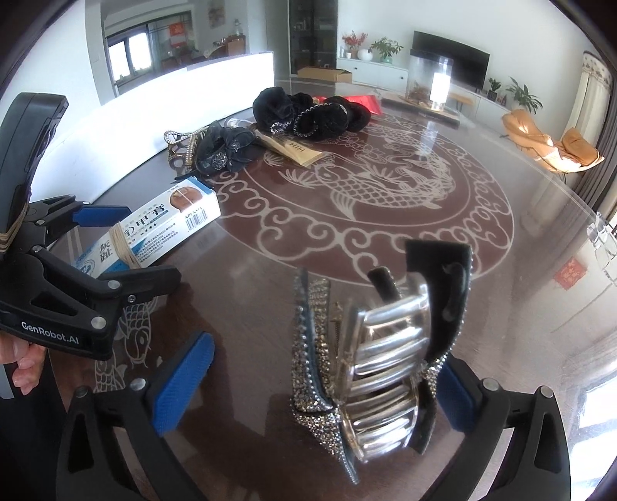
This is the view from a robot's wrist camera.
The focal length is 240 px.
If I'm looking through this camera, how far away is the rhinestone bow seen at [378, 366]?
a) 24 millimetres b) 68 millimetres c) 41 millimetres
b)
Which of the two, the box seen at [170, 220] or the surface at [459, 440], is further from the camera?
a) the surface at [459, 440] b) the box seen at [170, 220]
b)
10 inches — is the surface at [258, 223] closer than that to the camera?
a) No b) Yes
b)
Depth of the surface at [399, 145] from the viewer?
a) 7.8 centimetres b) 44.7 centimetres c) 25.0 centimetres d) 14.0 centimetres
c)
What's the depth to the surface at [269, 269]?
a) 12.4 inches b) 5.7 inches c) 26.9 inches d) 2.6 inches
b)
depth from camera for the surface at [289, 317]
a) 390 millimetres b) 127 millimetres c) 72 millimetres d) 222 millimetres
b)
